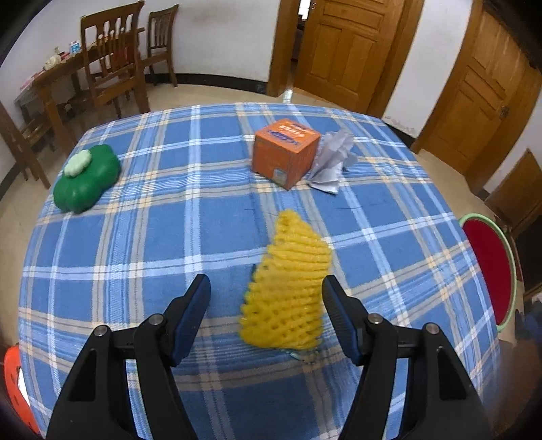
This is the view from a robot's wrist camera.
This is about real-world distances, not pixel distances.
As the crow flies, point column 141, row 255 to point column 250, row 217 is 9.6 cm.
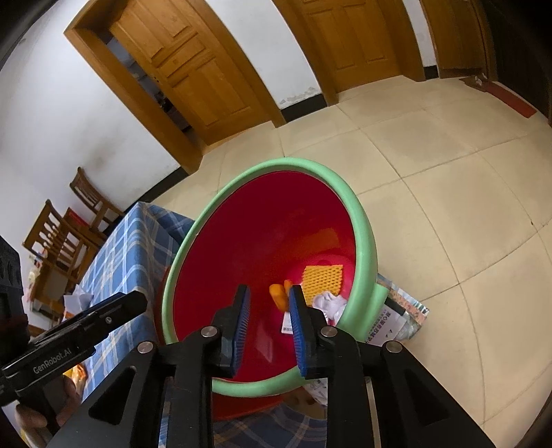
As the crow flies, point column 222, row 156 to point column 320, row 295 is 161.8 cm.
